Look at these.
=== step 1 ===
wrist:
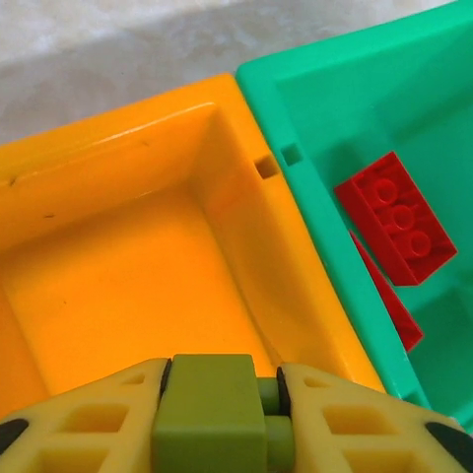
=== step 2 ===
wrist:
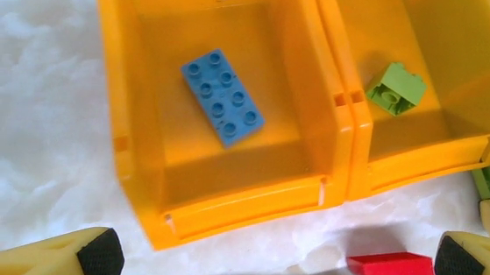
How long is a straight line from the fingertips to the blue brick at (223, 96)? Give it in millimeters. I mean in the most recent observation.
157 millimetres
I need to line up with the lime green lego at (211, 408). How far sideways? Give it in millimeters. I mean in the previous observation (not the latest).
3 millimetres left
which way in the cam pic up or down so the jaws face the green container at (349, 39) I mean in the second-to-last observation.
Up
